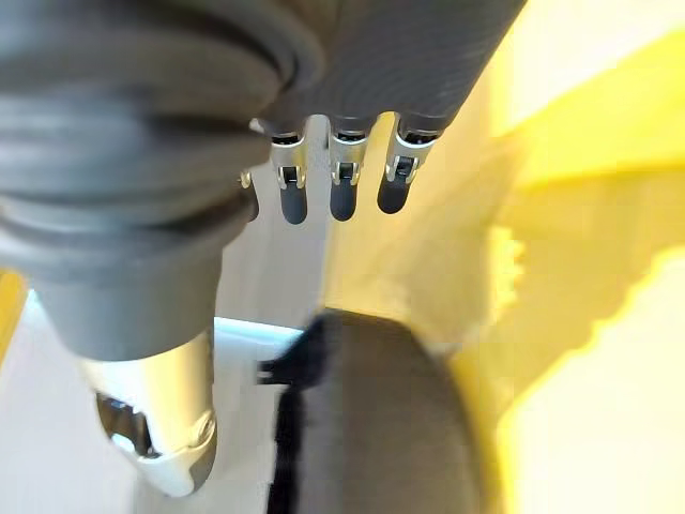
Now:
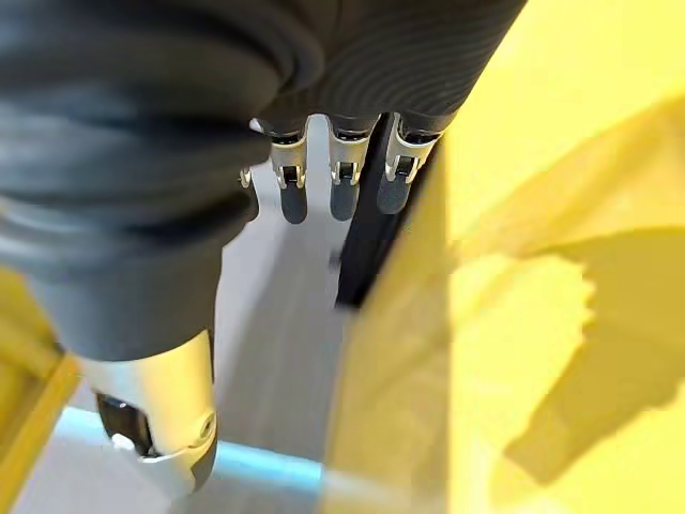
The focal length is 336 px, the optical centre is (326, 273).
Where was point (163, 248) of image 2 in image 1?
on the gripper
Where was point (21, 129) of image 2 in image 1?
on the gripper
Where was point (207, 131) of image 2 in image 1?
on the gripper
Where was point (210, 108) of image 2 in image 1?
on the gripper
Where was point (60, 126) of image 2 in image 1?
on the gripper
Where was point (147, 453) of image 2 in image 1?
on the gripper
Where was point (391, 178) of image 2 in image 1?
on the gripper
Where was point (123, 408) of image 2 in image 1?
on the gripper
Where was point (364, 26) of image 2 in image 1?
on the gripper
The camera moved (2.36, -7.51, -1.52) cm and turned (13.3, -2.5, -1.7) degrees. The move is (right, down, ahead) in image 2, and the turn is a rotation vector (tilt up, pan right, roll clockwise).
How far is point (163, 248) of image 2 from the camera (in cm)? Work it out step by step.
Same point in image 1: it moves with the camera, so can't triangulate
Depth: about 5.5 cm
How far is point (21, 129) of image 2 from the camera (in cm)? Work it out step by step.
Same point in image 1: it moves with the camera, so can't triangulate
Depth: about 4.3 cm
